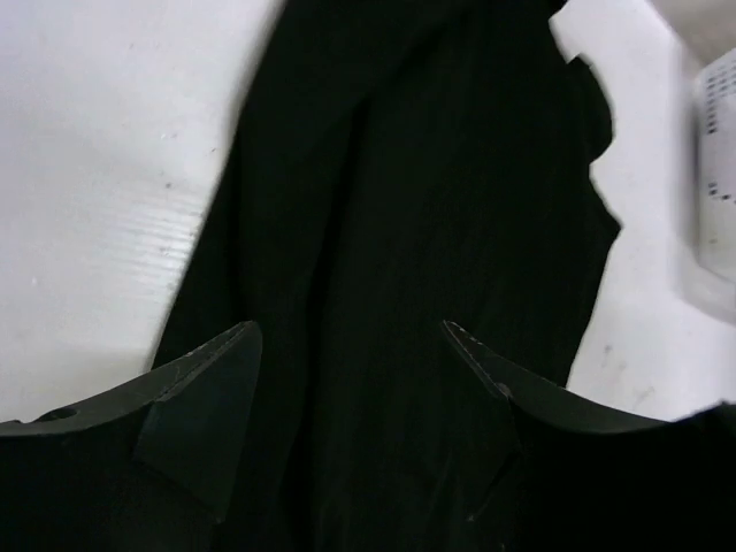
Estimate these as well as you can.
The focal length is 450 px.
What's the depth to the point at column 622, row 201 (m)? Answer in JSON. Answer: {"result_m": 0.457}
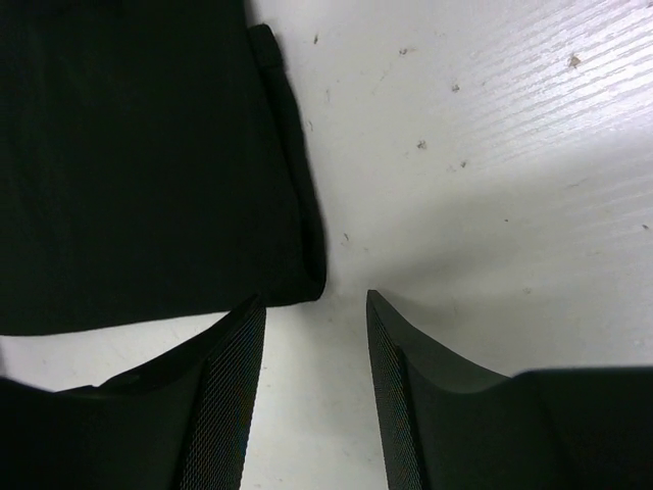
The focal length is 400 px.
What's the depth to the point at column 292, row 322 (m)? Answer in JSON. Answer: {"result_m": 0.176}
